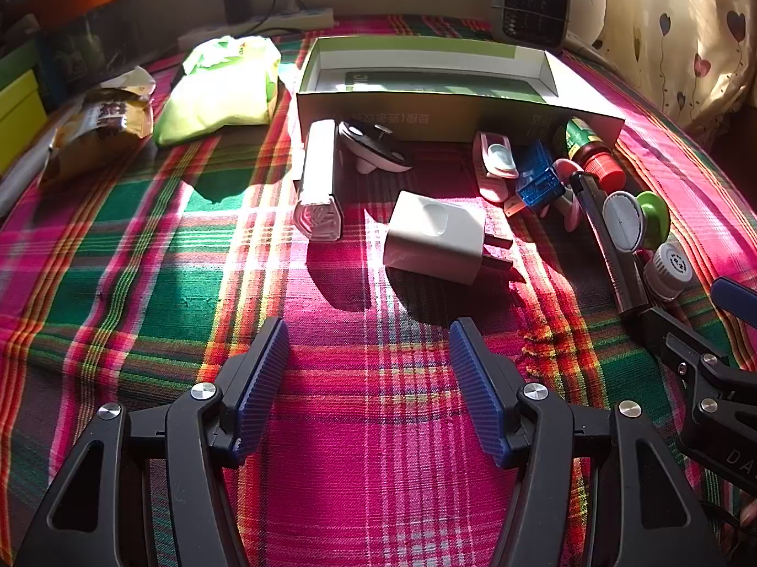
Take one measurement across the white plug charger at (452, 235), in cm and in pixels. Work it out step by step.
Physical size ≈ 3.3 cm
Edge pixels: (442, 279), (460, 206)
Size in the image = √((460 - 442)² + (279 - 206)²) = 75 px
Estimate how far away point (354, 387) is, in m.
0.111
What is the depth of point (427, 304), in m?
0.135
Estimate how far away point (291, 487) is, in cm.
8.6
